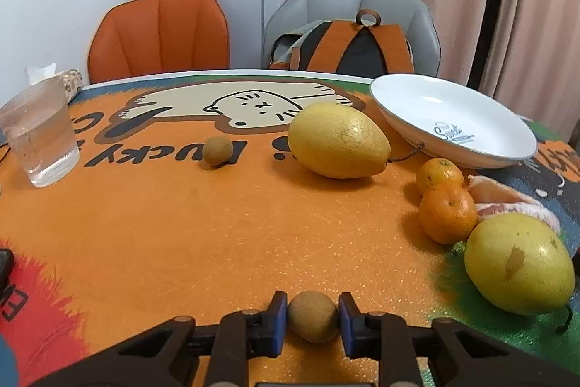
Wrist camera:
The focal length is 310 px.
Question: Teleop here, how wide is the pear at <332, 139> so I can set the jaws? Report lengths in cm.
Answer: 5.7 cm

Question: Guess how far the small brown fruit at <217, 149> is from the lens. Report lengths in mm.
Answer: 253 mm

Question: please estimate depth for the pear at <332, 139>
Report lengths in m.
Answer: 0.219 m

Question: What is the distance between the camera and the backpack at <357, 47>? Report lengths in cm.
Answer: 64.3 cm

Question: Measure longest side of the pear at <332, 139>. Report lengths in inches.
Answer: 3.2 in

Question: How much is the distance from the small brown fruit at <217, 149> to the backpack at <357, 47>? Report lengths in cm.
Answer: 56.2 cm

